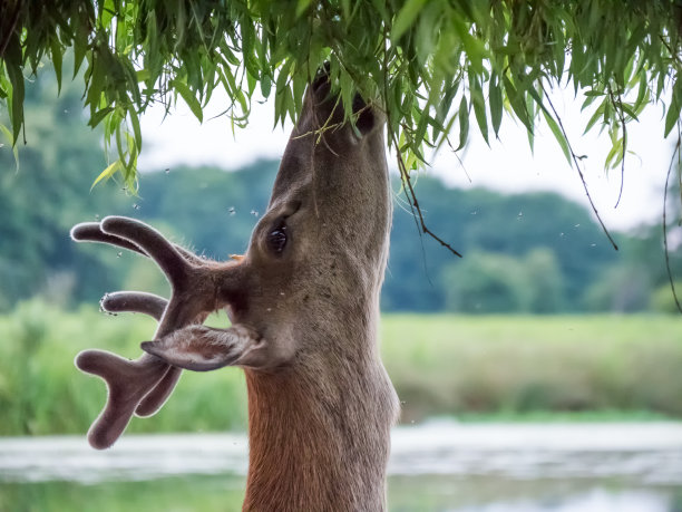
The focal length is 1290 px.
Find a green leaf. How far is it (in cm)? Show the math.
Pixel: (478, 106)
Opposite edges: (469, 71), (488, 144)
Size in pixels = √((488 − 469)² + (144 − 71)²) = 75 px
Physical size ≈ 9.2 cm
Depth = focal length × physical size / size in pixels = 1290 × 9.2 / 75 = 158.2 cm
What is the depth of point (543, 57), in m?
1.650
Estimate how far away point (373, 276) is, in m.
1.824
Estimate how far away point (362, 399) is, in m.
1.813
